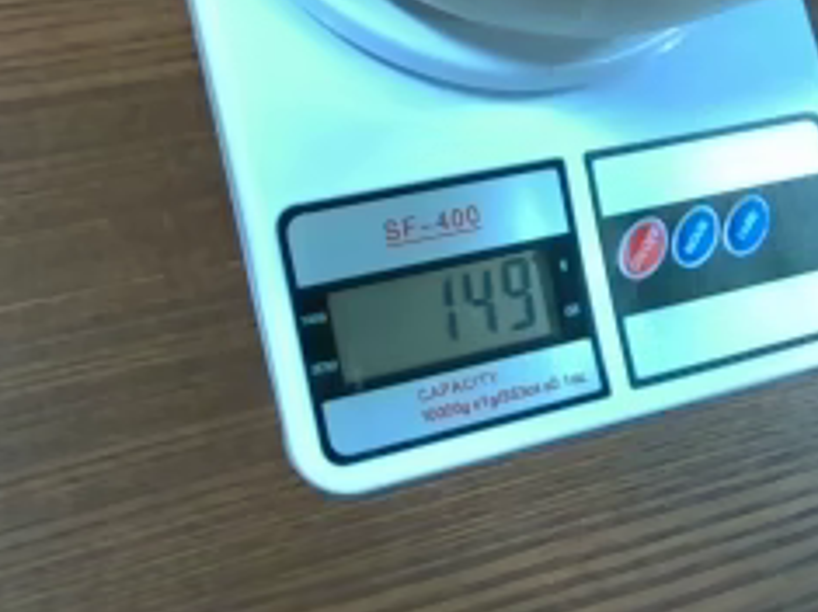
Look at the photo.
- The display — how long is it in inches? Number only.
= 2.0
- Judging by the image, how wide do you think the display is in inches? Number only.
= 0.8
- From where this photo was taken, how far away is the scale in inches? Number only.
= 10.1
